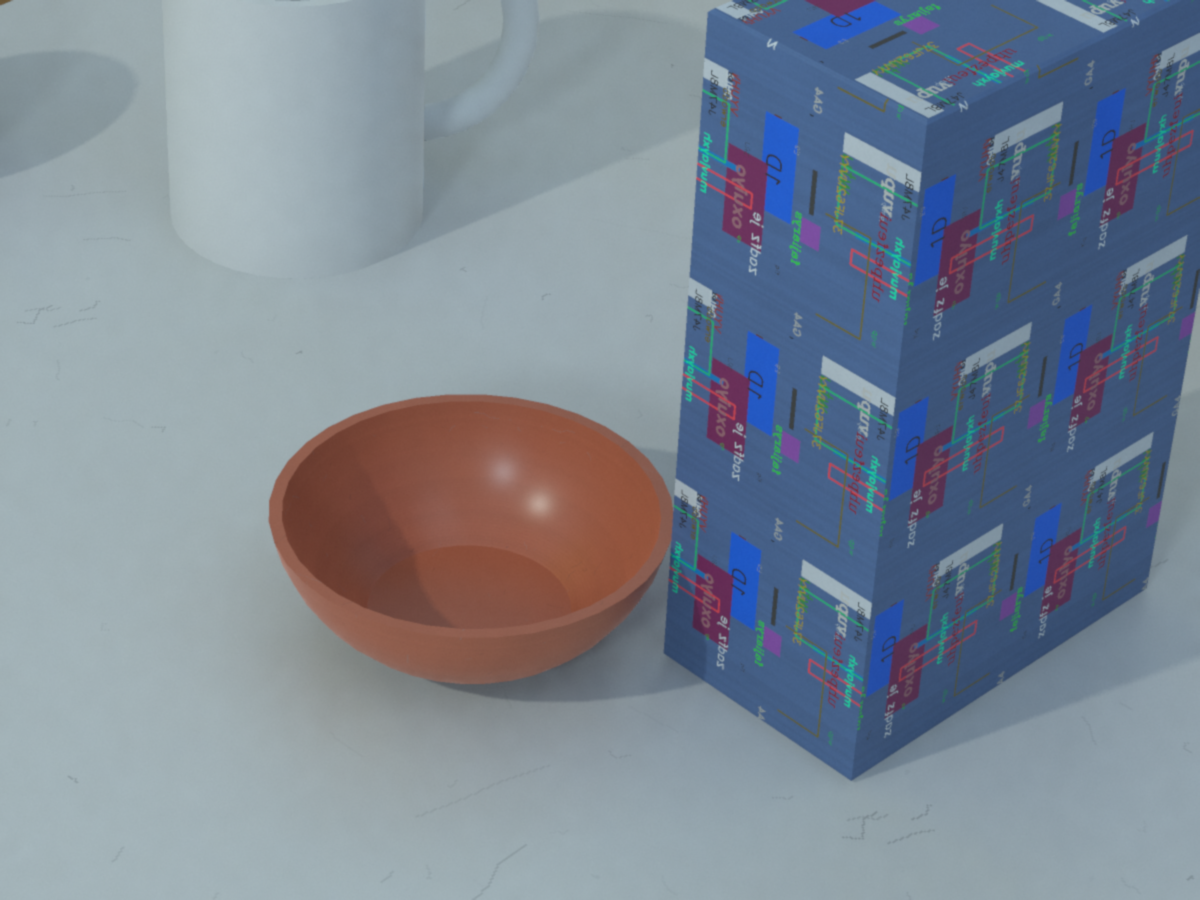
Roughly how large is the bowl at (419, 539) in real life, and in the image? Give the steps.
Actual size: about 8.9 cm
Endpoints: (273, 539), (670, 539)
Size in pixels = 670 - 273 = 397 px
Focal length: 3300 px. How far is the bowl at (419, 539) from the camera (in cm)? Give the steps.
Distance from the camera = focal length * actual size / size in pixels = 3300 * 8.9 / 397 = 74.0 cm
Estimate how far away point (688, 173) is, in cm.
93.2
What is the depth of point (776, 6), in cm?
66.1
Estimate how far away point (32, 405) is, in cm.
82.7
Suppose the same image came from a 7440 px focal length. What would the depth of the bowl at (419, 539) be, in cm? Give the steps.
Distance from the camera = focal length * actual size / size in pixels = 7440 * 8.9 / 397 = 166.8 cm
